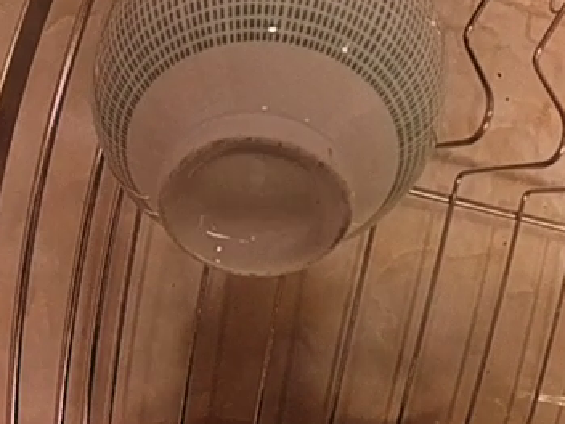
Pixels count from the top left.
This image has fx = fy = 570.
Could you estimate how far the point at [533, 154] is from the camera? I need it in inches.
About 9.9 in
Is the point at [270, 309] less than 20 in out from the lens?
Yes
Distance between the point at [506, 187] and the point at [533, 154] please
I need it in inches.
About 0.9 in
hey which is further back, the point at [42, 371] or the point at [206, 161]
The point at [42, 371]
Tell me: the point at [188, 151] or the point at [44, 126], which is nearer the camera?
The point at [188, 151]
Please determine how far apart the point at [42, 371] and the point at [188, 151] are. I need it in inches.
About 6.6 in
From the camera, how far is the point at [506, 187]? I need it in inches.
About 9.8 in
